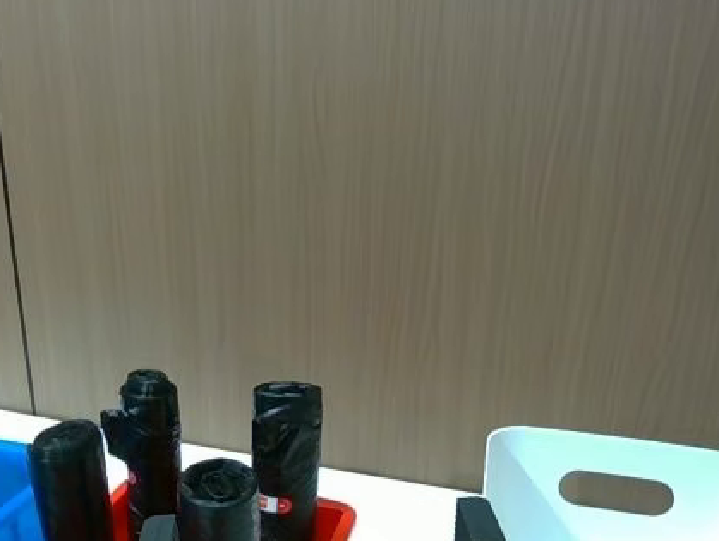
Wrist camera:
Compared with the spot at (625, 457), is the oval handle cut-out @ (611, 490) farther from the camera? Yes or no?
Yes
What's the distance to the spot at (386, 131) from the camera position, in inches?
Roughly 22.5 in from the viewpoint.
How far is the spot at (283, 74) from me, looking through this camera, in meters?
Around 0.580 m.
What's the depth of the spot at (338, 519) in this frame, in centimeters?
It's 46.9 cm away.
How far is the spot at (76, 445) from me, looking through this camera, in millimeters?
Close to 358 mm.
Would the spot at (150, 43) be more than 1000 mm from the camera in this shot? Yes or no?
No
